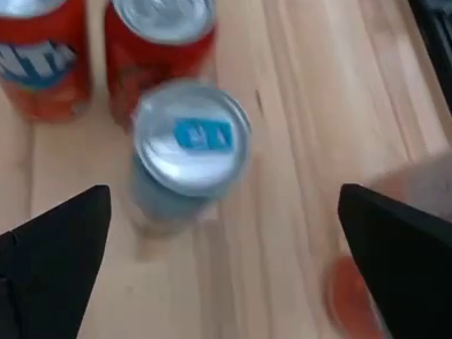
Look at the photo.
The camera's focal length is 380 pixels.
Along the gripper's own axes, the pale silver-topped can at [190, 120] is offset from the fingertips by 1.2 centimeters left, 0.4 centimeters up and 5.9 centimeters forward.
